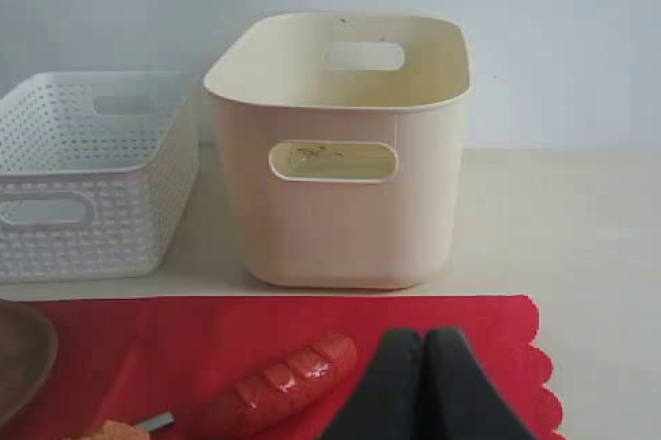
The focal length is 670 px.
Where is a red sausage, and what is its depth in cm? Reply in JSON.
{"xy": [279, 391], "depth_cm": 35.7}
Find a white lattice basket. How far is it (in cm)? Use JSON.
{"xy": [89, 154], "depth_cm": 64.5}
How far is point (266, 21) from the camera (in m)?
0.586
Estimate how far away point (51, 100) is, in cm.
61.8
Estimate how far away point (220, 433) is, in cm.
34.9
